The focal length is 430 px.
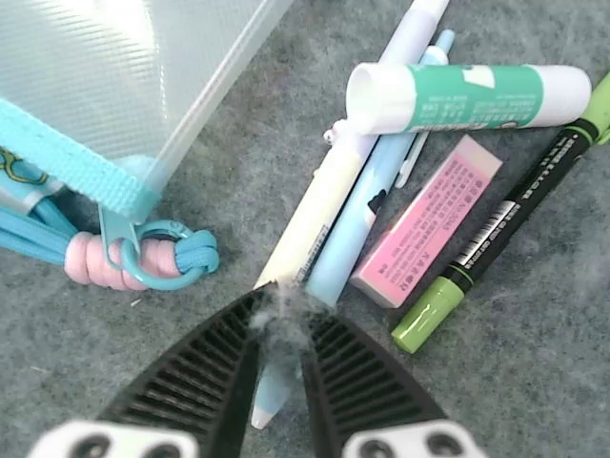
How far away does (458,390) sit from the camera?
14.2 centimetres

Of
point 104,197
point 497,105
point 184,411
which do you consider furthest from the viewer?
point 497,105

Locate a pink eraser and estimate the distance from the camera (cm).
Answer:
[426, 222], 13.5 cm

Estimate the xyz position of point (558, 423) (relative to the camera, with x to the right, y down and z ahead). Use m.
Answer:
(0.082, 0.065, 0.144)

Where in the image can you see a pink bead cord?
[91,262]

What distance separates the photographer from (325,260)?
13.6 centimetres

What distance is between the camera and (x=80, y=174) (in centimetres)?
10.7

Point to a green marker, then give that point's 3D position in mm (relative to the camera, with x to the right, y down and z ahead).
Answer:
(496, 230), at (60, 0, 143)

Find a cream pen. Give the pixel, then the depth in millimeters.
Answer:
(324, 204), 136 millimeters

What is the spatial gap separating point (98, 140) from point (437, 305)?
0.397 ft

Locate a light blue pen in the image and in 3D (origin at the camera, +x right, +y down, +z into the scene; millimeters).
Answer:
[357, 224], at (14, -1, 137)

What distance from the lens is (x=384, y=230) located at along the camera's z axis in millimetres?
143

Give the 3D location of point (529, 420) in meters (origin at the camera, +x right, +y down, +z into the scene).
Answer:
(0.072, 0.063, 0.143)

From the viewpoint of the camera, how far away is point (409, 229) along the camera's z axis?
135mm

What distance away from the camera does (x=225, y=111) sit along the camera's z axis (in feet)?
0.476

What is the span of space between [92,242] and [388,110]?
9.3 centimetres

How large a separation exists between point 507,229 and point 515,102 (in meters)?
0.040

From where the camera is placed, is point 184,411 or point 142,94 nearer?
point 184,411

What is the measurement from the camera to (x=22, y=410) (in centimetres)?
12.7

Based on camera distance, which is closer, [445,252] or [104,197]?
[104,197]

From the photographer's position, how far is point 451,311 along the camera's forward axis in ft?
0.458

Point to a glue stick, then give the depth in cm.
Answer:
(457,95), 12.7 cm

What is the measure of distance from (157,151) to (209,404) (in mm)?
85
